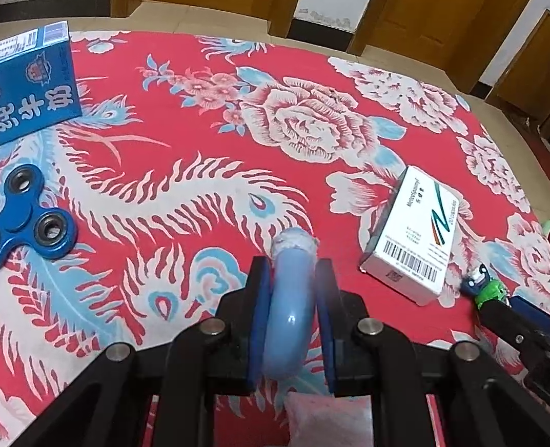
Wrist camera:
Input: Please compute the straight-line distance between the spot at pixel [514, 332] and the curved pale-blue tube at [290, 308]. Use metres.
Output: Around 0.139 m
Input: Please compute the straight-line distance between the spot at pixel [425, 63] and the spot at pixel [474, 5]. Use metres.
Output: Around 0.582 m
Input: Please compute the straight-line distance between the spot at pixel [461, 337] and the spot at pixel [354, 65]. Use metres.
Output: Around 0.297 m
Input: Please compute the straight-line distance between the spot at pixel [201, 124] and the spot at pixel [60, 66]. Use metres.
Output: Around 0.111 m
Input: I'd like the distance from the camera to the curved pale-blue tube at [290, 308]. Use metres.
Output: Around 0.097 m
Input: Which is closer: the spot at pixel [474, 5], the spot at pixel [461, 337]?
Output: The spot at pixel [461, 337]
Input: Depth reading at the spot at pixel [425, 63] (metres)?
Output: Around 1.816 m
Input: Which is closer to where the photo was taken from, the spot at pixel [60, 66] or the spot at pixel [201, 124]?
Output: The spot at pixel [60, 66]
